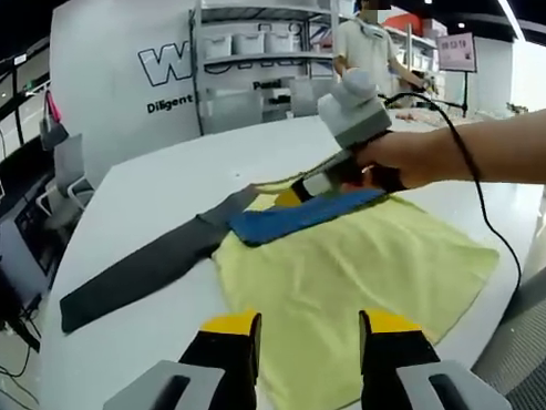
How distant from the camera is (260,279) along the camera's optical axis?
283mm

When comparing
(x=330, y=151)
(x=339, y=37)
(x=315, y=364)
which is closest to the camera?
(x=315, y=364)

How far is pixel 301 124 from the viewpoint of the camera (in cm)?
105.8

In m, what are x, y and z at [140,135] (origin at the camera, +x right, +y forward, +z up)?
(-1.506, 2.251, 0.760)

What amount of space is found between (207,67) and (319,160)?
2.371 m

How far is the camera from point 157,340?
0.213m

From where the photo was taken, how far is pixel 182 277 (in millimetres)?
300

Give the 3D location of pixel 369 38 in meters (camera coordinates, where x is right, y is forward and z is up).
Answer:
(0.590, 1.165, 1.108)

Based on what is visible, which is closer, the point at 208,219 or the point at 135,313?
the point at 135,313

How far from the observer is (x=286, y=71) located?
8.912 ft

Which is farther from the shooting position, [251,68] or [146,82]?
[251,68]

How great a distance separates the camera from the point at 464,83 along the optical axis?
1361mm

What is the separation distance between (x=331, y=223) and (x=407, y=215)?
0.135m

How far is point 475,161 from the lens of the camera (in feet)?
0.508

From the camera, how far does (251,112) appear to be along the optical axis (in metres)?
1.983

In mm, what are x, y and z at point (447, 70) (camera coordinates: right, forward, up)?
(1598, 1488, 1306)

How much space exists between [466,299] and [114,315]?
1.487 ft

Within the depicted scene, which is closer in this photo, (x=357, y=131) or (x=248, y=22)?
(x=357, y=131)

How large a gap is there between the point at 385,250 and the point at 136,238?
42.8cm

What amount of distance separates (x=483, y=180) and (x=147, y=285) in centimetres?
42.7

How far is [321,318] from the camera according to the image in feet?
0.733

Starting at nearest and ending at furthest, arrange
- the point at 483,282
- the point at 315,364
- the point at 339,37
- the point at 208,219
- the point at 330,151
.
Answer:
the point at 315,364, the point at 483,282, the point at 208,219, the point at 330,151, the point at 339,37

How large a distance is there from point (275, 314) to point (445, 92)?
5.229 metres
